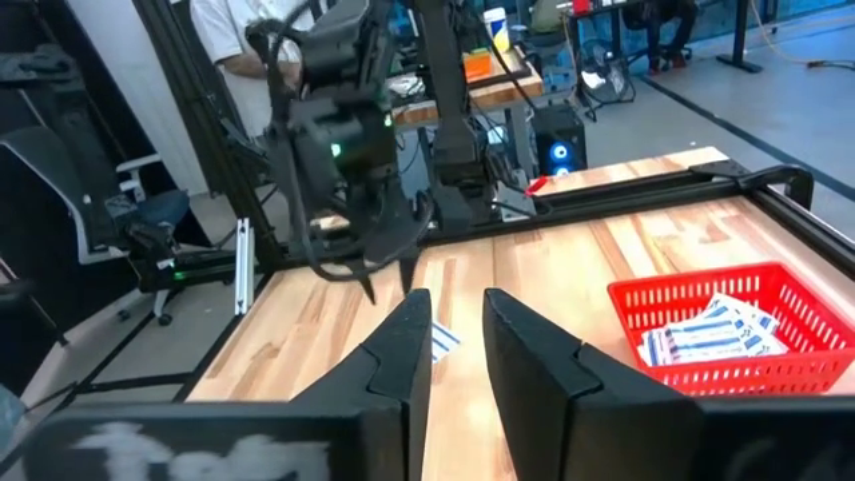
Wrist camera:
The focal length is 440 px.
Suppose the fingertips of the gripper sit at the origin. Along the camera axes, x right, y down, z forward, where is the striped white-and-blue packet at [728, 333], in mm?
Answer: (249, 63, 256)
